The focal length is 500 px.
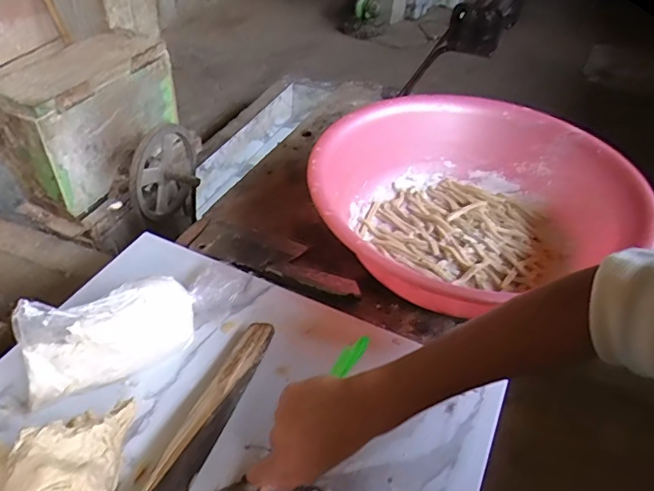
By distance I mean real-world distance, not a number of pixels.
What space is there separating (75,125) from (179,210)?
1.189 feet

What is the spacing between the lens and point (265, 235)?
0.71m

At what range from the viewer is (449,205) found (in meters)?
0.75

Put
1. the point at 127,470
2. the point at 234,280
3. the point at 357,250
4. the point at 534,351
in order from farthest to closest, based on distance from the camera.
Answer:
the point at 234,280, the point at 357,250, the point at 127,470, the point at 534,351

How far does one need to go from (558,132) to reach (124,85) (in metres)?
0.78

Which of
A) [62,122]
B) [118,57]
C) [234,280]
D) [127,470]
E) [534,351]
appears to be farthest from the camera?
[118,57]

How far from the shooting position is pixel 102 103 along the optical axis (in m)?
0.92

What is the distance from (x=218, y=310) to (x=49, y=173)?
519 millimetres

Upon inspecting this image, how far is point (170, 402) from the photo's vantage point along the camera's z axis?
19.79 inches

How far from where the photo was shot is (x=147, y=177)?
1000mm

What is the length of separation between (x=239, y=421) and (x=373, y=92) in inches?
29.54

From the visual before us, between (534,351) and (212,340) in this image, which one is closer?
(534,351)

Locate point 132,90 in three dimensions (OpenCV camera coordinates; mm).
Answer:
(-387, -307, 983)

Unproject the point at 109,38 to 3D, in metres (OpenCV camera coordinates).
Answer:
(-0.435, -0.414, 0.988)

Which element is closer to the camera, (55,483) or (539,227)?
(55,483)

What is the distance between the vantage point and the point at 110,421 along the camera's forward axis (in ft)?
1.42

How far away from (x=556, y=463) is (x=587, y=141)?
0.81 meters

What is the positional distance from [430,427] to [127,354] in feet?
1.01

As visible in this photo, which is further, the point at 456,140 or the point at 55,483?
the point at 456,140

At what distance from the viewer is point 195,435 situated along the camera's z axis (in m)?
0.45

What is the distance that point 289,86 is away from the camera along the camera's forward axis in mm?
2454

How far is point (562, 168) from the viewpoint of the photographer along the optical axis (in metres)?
0.73

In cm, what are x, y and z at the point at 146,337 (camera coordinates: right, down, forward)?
(-18.6, 9.4, 50.7)
